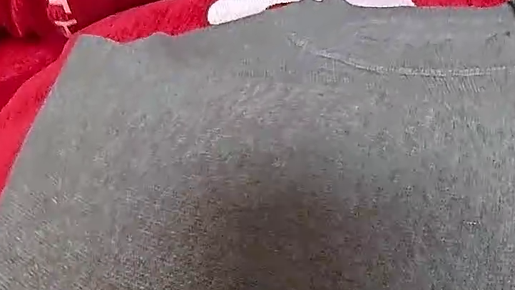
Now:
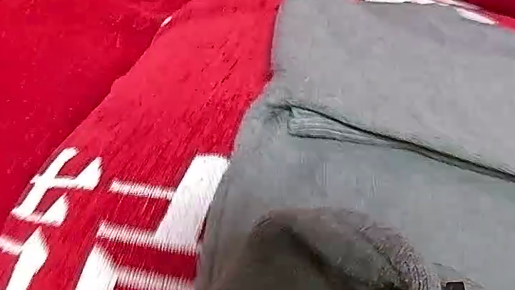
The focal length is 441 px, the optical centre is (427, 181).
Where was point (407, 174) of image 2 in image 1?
out of view
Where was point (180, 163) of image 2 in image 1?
out of view
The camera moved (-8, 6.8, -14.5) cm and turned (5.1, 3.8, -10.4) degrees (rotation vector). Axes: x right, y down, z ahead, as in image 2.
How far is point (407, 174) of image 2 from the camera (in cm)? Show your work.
Same point in image 1: out of view, so can't triangulate
Depth ≈ 21.7 cm
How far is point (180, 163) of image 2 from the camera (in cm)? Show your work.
Same point in image 1: out of view, so can't triangulate
Depth ≈ 19.2 cm
